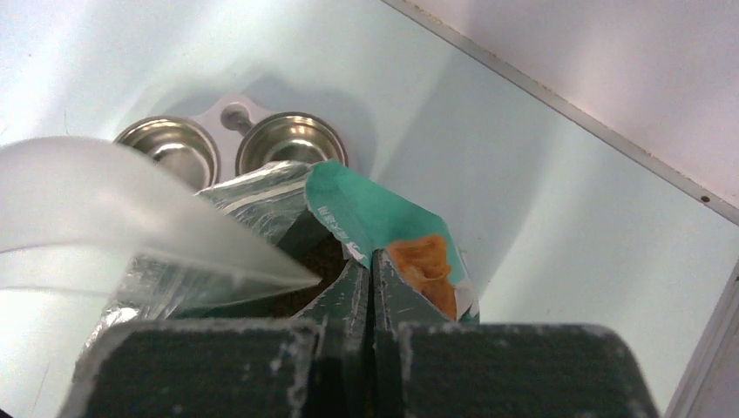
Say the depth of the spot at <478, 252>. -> approx. 49.6 centimeters
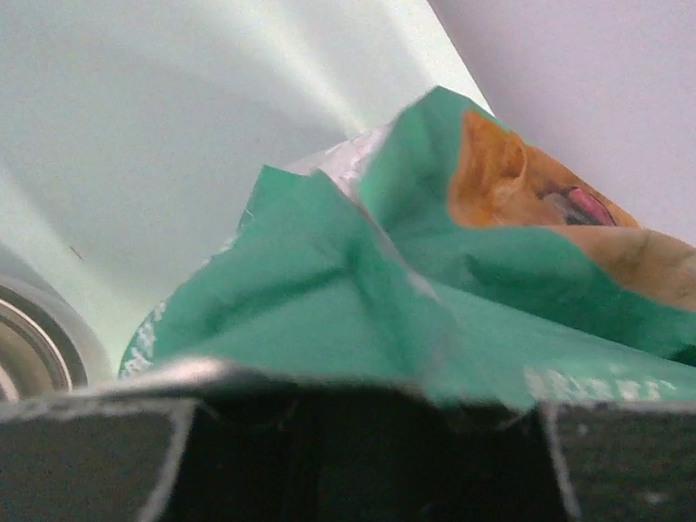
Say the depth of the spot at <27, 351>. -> approx. 23.2 centimeters
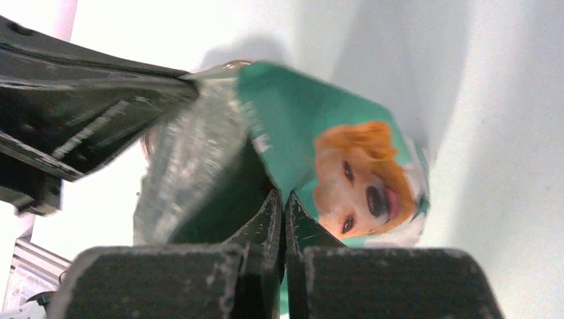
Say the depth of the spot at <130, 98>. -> approx. 14.6 centimeters
